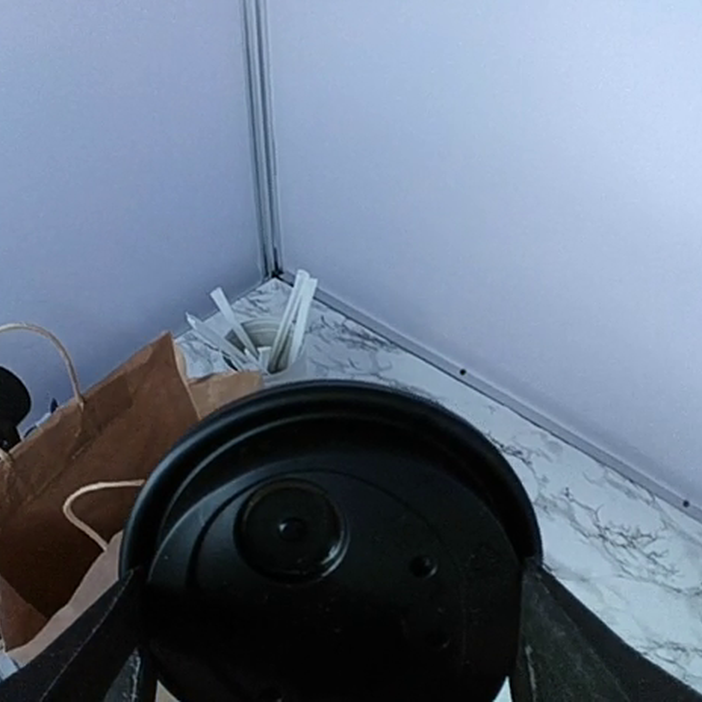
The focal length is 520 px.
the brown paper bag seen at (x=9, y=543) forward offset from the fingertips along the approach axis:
0.155 m.
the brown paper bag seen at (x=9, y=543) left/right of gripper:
Left.
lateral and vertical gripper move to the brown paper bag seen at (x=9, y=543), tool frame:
Left: 0.234 m, down: 0.188 m.
